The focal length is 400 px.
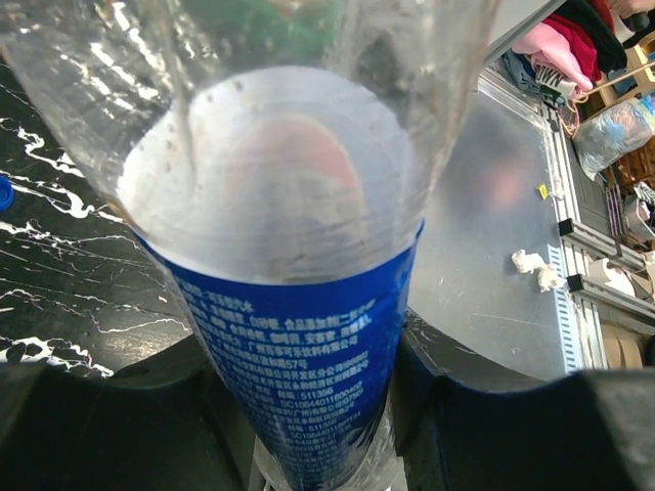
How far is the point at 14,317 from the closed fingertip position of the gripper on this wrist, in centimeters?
28.8

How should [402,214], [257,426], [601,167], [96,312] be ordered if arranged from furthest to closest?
[601,167]
[96,312]
[257,426]
[402,214]

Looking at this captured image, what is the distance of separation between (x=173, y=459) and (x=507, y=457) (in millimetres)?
50

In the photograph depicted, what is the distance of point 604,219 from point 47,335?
3.190m

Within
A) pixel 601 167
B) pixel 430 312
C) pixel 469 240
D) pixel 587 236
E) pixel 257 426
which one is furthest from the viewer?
pixel 601 167

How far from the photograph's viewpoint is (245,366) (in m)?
0.068

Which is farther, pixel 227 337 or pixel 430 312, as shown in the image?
pixel 430 312

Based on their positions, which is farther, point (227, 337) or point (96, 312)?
point (96, 312)

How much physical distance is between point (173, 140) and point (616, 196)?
3537 millimetres

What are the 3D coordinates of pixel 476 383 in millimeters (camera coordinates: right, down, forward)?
(25, 23, 68)

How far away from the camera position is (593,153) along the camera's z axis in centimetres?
281.3

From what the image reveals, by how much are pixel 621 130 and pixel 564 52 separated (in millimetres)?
2419

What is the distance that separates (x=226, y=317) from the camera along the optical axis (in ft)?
0.201

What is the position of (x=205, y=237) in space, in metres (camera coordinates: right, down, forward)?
(-0.017, -0.002, 0.055)

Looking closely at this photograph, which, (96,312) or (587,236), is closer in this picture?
(96,312)

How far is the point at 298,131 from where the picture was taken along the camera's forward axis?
0.051 meters

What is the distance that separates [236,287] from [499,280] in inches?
24.37

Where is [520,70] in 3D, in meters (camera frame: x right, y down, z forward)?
(0.409, -0.384, 0.845)

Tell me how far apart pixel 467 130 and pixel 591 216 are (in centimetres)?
240.5

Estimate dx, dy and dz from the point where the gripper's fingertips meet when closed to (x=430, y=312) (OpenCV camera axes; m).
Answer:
(0.134, 0.063, 0.369)

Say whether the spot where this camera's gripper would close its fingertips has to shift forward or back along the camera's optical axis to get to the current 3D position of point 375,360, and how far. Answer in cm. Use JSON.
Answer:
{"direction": "back", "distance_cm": 7.3}

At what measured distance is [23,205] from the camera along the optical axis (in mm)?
331

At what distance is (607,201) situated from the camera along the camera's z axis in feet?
9.290

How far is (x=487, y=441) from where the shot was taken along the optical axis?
0.179 ft

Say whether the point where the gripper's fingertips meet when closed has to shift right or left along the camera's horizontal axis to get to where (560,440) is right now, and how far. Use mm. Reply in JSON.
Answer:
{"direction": "right", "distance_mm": 26}

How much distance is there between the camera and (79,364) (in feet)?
1.034

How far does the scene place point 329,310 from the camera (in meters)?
0.061
